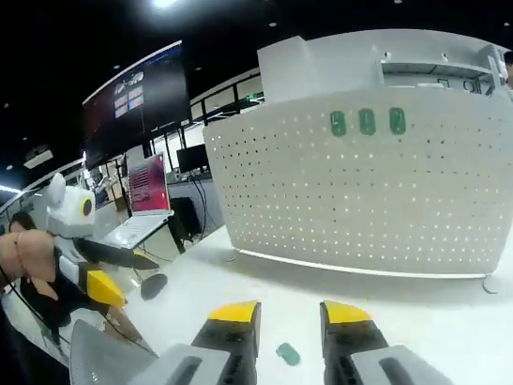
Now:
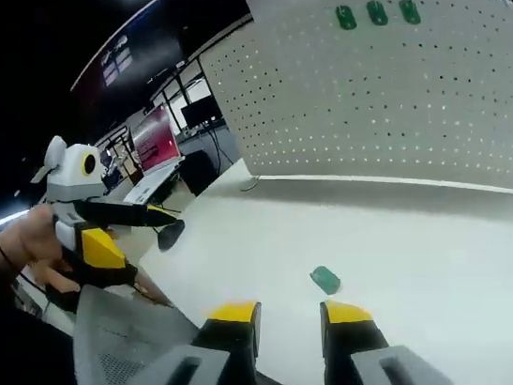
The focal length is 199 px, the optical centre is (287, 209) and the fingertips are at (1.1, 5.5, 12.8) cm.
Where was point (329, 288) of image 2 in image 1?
[292, 361]
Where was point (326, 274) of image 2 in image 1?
[289, 350]
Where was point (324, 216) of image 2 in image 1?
[295, 298]
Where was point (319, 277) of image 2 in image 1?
[283, 352]
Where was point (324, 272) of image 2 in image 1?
[287, 348]
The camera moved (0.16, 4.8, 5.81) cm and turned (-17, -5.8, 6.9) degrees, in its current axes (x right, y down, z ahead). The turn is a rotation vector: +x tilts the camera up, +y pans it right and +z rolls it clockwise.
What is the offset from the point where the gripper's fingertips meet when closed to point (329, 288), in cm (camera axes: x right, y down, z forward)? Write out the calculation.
In image 1: (292, 361)
Lens distortion: too large to triangulate
Depth ~ 23.1 cm
Right of the camera ~ 5.2 cm
Down from the camera ~ 9.9 cm
From the fingertips = (right, down, depth) - fingertips = (5.2, 9.9, 23.1) - (1.1, 5.5, 12.8) = (4.1, 4.4, 10.3) cm
If I closed now, would that point be between the fingertips? no
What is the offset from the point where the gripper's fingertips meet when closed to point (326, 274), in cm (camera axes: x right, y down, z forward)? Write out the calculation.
In image 1: (289, 350)
Lens distortion: too large to triangulate
Depth ~ 24.3 cm
Right of the camera ~ 5.0 cm
Down from the camera ~ 8.4 cm
From the fingertips = (right, down, depth) - fingertips = (5.0, 8.4, 24.3) - (1.1, 5.5, 12.8) = (3.9, 2.9, 11.5) cm
If I closed now, would that point be between the fingertips? no
